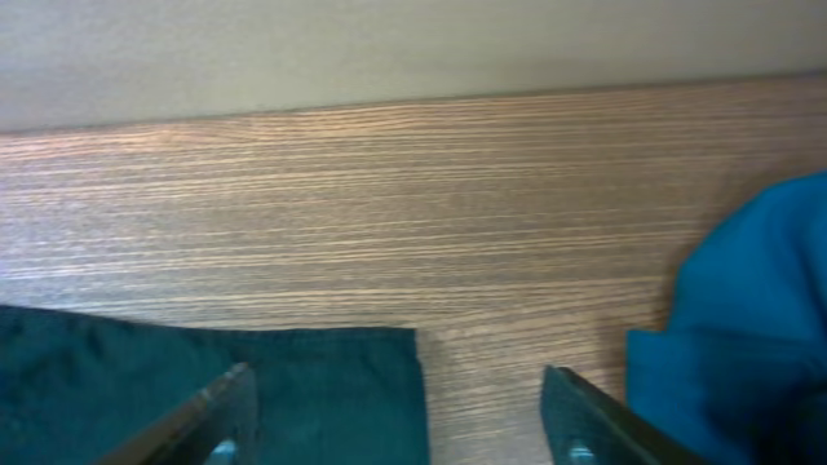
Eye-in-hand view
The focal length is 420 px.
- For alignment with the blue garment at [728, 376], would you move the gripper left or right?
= right
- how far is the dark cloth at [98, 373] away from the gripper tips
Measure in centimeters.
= 16.1
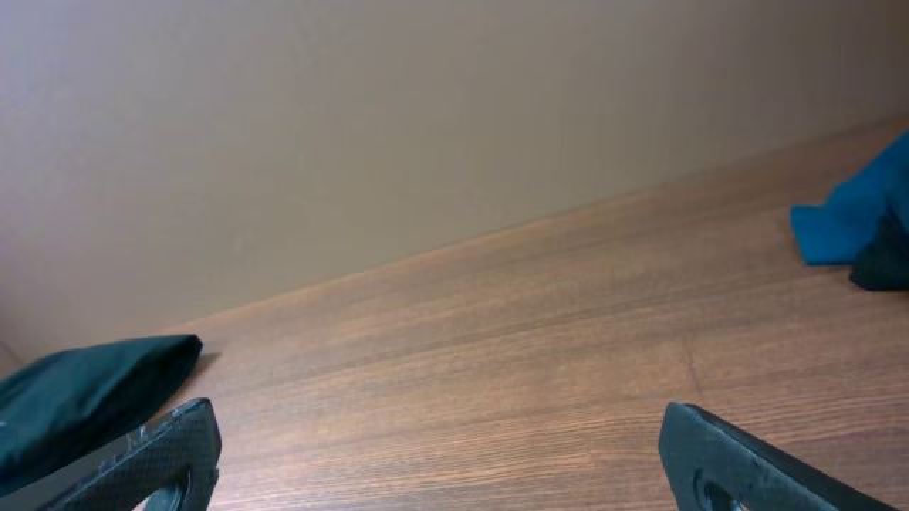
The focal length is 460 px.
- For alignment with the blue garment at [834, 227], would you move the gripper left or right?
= right
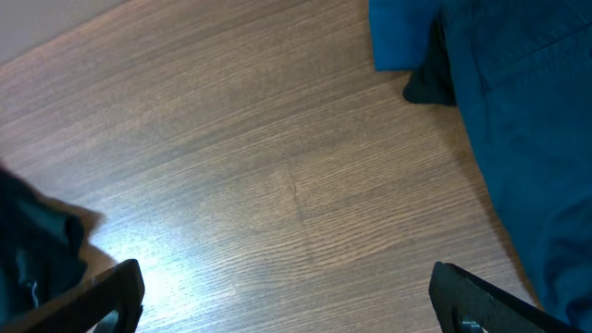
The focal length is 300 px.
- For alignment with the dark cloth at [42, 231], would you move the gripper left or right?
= left
